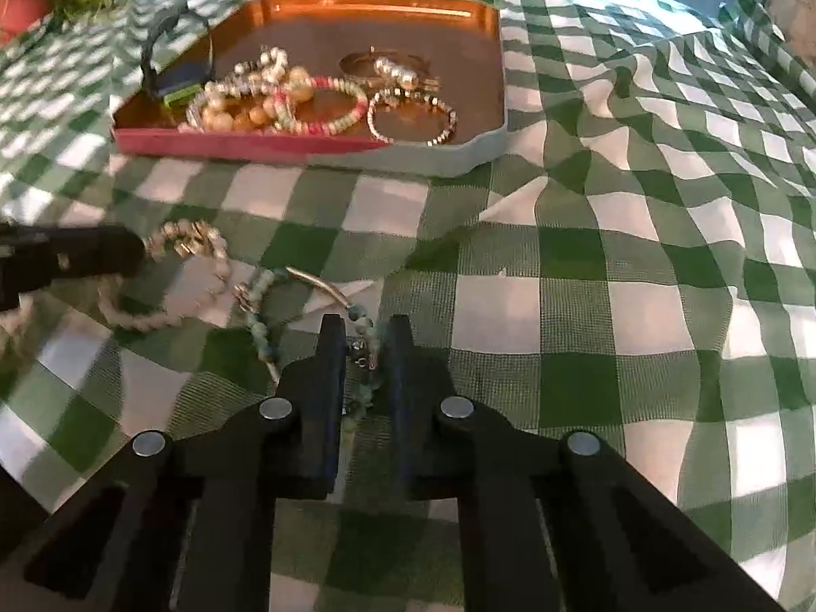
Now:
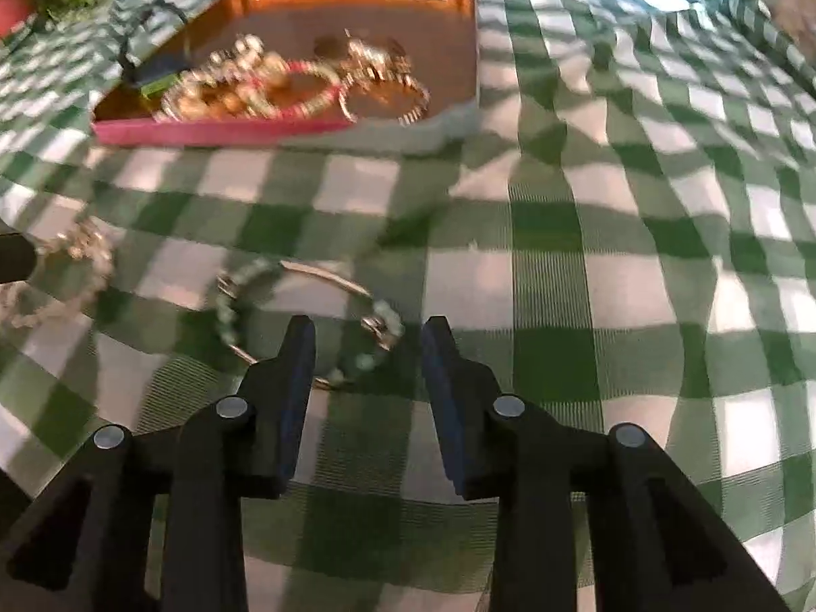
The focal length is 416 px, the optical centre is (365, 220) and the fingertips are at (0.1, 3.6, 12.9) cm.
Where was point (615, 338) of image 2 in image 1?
[636, 364]
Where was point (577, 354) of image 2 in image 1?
[600, 380]
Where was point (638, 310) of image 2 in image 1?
[658, 337]
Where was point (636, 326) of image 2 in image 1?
[656, 353]
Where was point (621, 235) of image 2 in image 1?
[642, 263]
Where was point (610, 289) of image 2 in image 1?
[632, 317]
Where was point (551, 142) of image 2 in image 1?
[576, 167]
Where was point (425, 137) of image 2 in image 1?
[453, 161]
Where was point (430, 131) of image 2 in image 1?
[459, 154]
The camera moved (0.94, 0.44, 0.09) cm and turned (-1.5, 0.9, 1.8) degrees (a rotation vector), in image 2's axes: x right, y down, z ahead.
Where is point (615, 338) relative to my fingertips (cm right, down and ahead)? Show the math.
Same point in image 1: (636, 364)
Lens distortion: too large to triangulate
Depth ≈ 11.2 cm
Right of the camera ≈ 8.0 cm
Down from the camera ≈ 3.8 cm
Offset = (right, down, depth) - fingertips = (8.0, 3.8, 11.2) - (0.1, 3.6, 12.9) = (7.9, 0.2, -1.7) cm
Between the fingers? no
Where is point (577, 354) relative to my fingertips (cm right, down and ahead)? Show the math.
Same point in image 1: (600, 380)
Lens distortion: too large to triangulate
Depth ≈ 11.3 cm
Right of the camera ≈ 6.6 cm
Down from the camera ≈ 4.2 cm
Offset = (right, down, depth) - fingertips = (6.6, 4.2, 11.3) - (0.1, 3.6, 12.9) = (6.5, 0.6, -1.6) cm
Between the fingers? no
